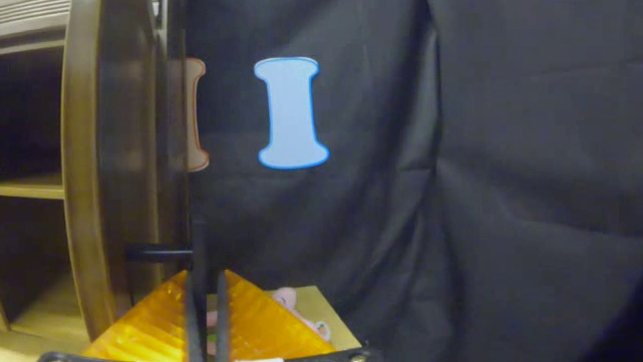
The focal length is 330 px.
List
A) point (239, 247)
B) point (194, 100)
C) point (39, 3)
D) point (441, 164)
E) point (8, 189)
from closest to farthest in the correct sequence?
point (39, 3) < point (8, 189) < point (194, 100) < point (239, 247) < point (441, 164)

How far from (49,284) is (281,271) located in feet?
1.89

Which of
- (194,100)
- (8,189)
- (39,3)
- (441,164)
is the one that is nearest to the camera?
(39,3)

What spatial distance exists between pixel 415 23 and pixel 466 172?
498mm

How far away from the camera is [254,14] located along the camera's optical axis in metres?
0.71

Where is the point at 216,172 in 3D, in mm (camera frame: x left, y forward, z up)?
(246, 729, 20)

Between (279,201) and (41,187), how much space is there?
54.8 cm

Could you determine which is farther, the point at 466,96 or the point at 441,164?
the point at 441,164

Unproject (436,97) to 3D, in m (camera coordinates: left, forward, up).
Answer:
(-0.352, 0.876, 0.250)

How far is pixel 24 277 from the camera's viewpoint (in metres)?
0.40

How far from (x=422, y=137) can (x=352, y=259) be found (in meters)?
0.42

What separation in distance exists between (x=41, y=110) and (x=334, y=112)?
720 millimetres

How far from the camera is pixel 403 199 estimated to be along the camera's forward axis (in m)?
0.91

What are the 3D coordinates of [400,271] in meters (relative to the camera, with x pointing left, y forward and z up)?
(-0.269, 0.976, -0.319)

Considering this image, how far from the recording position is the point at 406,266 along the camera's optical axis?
3.191 ft

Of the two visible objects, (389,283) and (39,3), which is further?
(389,283)

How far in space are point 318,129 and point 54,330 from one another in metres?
0.75

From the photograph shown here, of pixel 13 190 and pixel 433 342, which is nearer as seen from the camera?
pixel 13 190

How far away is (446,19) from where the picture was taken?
801 mm

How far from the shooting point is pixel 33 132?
50.0 centimetres

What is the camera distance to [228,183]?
0.74 meters

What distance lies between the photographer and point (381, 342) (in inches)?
40.36

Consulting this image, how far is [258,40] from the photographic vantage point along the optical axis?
730mm
